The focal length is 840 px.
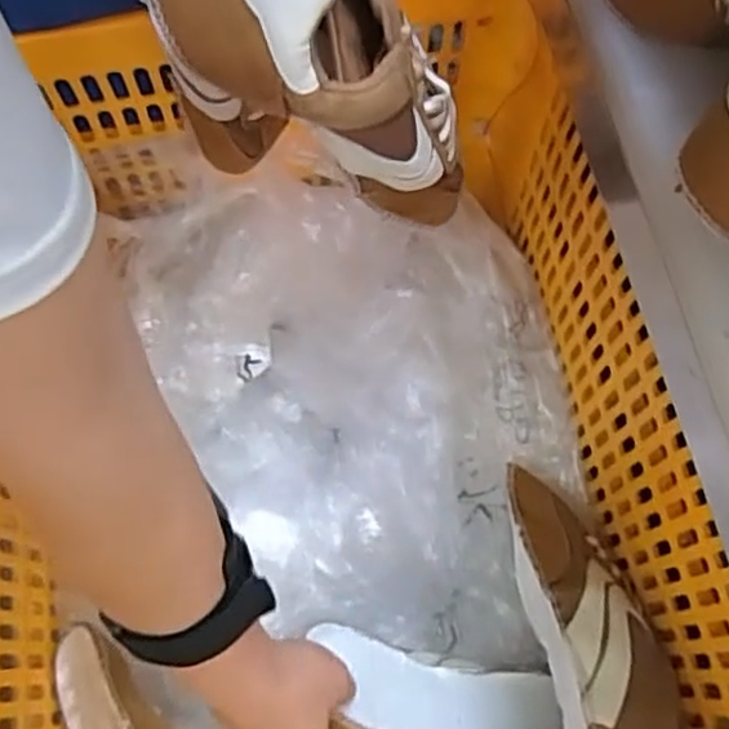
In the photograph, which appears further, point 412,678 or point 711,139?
point 412,678

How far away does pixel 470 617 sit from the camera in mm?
624

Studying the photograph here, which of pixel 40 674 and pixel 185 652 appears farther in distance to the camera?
pixel 40 674

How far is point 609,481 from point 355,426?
181 millimetres

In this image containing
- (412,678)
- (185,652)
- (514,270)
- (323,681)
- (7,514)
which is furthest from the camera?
(514,270)

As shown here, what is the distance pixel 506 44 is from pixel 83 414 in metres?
0.419

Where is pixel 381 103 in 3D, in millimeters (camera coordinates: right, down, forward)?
(8, -119, 368)

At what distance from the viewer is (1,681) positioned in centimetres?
49.9

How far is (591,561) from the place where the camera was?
22.20 inches

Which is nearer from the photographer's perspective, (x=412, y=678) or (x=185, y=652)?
(x=185, y=652)

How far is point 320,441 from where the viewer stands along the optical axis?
663 mm

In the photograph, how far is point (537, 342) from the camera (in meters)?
0.642

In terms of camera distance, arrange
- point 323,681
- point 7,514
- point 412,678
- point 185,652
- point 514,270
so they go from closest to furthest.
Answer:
point 185,652, point 323,681, point 7,514, point 412,678, point 514,270

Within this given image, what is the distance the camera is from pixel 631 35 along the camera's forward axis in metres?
0.353

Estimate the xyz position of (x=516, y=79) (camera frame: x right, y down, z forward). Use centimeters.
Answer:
(11.4, -21.3, 59.8)

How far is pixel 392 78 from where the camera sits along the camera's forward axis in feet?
1.206

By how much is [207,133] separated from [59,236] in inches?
10.51

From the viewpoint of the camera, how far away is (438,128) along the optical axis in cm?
42.7

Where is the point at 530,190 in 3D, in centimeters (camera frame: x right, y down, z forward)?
(13.0, -13.6, 63.7)

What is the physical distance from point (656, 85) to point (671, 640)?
0.352 meters

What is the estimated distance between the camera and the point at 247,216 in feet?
2.115

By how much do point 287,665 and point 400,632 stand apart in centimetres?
19.7

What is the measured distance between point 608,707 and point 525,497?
0.136m
